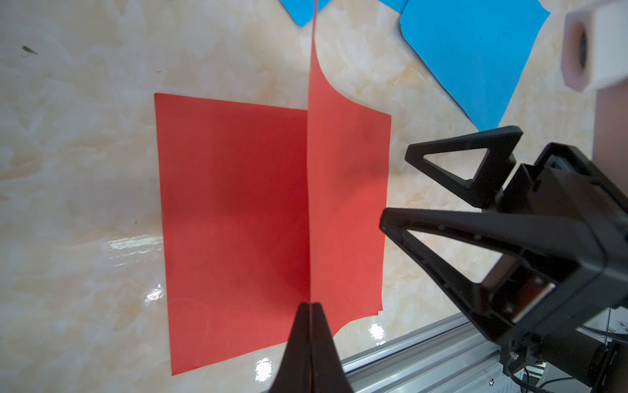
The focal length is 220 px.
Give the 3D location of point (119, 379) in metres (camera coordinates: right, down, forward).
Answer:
(-0.135, 0.123, 0.154)

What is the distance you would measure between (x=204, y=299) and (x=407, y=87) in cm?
25.8

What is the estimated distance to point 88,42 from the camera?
0.132 m

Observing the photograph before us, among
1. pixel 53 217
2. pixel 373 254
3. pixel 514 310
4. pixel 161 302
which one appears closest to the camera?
pixel 514 310

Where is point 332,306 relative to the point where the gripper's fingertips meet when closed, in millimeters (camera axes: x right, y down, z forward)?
(20, 54, 118)

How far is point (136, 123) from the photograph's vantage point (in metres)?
0.144

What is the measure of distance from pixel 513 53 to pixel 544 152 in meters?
0.214

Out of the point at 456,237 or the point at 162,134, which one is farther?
the point at 162,134

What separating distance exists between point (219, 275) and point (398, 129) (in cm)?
20.8

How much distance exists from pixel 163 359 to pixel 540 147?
51.2 cm

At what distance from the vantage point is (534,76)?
0.304 meters

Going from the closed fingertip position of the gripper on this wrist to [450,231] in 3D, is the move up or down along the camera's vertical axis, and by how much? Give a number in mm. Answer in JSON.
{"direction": "up", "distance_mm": 32}

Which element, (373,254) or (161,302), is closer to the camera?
(161,302)

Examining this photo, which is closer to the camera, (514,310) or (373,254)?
(514,310)

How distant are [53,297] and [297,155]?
7.11 inches

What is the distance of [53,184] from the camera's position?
132 mm

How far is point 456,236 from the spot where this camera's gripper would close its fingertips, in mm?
77

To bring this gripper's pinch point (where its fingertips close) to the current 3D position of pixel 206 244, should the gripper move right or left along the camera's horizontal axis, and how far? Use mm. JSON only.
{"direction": "left", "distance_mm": 79}

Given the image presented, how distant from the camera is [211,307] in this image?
17.2 cm

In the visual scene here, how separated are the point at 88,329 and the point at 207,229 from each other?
0.093m

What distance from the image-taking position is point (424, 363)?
277mm

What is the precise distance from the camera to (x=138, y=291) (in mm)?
153

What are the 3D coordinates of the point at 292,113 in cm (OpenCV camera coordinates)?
(-1.5, -6.0, 18.1)

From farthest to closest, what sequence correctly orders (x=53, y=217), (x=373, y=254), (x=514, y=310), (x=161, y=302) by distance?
(x=373, y=254)
(x=161, y=302)
(x=53, y=217)
(x=514, y=310)

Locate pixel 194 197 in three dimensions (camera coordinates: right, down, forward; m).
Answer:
(-0.085, 0.004, 0.160)

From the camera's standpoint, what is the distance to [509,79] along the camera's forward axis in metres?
0.283

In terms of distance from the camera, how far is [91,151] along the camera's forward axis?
5.39 inches
